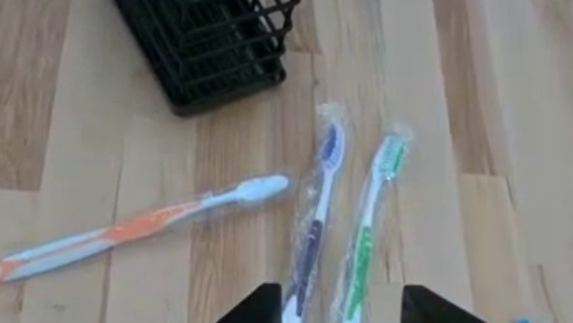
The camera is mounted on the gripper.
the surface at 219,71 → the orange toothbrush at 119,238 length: 12 centimetres.
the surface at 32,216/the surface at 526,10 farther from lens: The surface at 526,10.
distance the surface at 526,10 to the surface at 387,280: 27 centimetres.
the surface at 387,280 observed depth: 32 centimetres.
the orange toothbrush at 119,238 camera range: 30 centimetres.
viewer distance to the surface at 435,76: 40 centimetres.
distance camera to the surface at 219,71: 35 centimetres.
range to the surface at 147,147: 33 centimetres.
